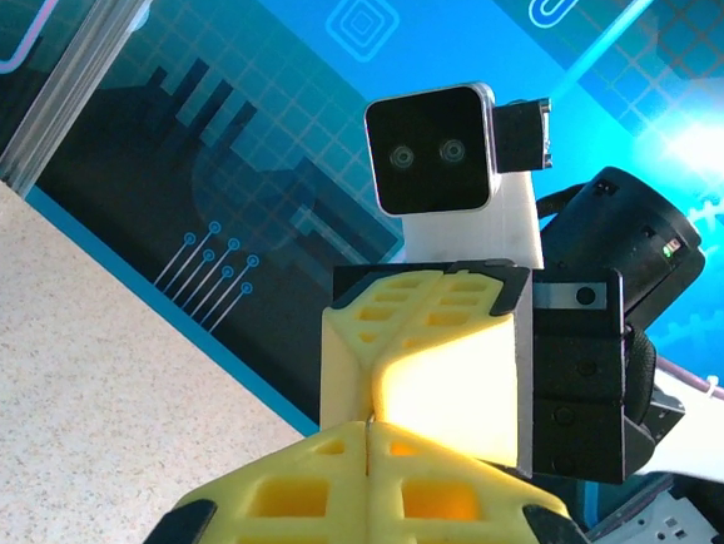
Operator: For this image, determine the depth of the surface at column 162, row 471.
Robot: around 48.8cm
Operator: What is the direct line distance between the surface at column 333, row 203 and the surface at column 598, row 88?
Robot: around 36.9cm
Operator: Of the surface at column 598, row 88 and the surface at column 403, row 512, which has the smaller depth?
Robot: the surface at column 403, row 512
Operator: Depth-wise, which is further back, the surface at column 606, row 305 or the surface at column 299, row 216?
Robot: the surface at column 299, row 216
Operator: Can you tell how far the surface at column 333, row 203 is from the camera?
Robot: around 68.1cm
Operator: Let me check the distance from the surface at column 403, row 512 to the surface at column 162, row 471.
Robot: around 50.0cm
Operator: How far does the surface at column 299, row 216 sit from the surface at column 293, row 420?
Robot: around 30.2cm
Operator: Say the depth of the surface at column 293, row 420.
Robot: around 72.5cm
